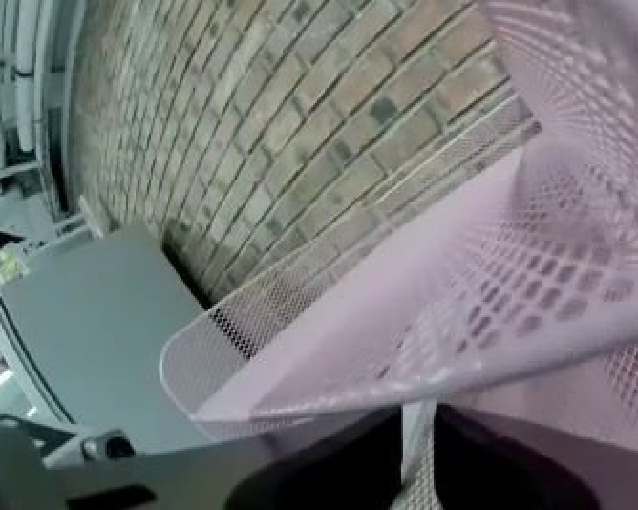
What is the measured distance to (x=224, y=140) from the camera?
65.3 centimetres

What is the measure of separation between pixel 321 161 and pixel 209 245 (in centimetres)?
49.4

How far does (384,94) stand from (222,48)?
1.285 feet

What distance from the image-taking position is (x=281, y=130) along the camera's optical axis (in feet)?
1.796

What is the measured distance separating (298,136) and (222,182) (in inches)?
10.69

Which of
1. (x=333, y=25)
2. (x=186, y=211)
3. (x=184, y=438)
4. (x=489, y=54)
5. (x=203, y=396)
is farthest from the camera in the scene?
(x=186, y=211)

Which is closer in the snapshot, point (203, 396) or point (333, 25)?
point (203, 396)

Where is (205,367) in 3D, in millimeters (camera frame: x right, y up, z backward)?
(-76, -71, -186)

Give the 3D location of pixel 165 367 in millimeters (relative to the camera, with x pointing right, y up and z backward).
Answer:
(-99, -68, -177)

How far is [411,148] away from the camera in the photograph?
1.353ft

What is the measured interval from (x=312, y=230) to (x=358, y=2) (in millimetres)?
412

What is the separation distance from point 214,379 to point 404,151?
39.0cm

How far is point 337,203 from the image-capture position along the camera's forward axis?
1.767 feet

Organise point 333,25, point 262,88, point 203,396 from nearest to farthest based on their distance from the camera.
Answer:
point 203,396 → point 333,25 → point 262,88

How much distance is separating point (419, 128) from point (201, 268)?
0.800 metres

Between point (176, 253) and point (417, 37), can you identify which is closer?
point (417, 37)

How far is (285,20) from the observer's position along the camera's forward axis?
450 millimetres

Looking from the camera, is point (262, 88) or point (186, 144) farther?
point (186, 144)

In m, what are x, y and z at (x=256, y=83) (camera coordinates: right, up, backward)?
(-0.135, 0.327, -0.539)

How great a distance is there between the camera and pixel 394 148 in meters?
0.429

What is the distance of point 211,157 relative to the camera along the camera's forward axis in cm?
70.5

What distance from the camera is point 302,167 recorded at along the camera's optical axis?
0.554 metres

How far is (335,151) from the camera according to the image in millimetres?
497
